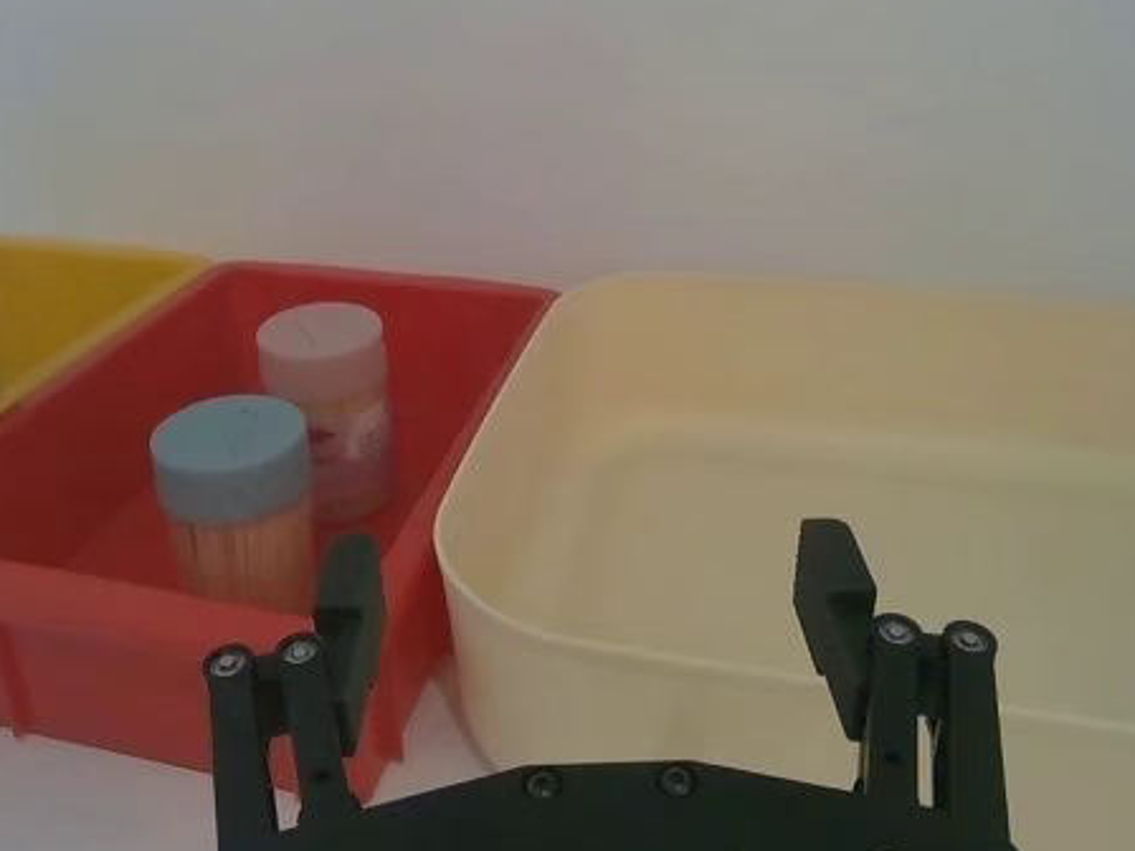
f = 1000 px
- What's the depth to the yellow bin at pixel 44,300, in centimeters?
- 52.3 cm.
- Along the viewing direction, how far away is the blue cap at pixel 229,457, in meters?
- 0.312 m.
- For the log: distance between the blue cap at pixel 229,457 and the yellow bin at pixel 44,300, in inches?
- 10.8 in.
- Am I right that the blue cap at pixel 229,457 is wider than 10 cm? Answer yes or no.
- No.
